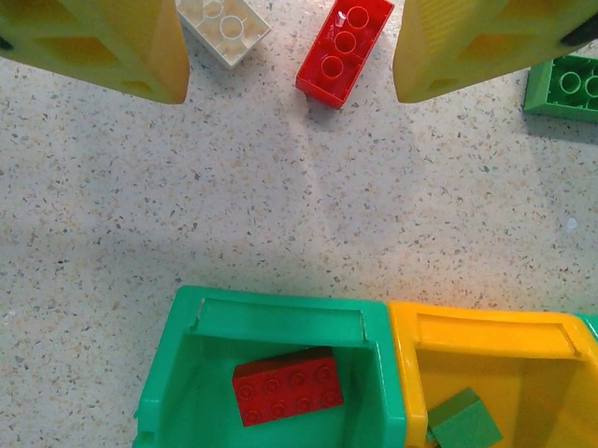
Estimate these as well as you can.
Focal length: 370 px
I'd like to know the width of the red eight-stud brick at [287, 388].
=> 35 millimetres
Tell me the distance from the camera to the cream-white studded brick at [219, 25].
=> 205 millimetres
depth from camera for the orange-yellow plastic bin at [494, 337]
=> 209 millimetres
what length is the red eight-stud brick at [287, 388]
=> 62 millimetres
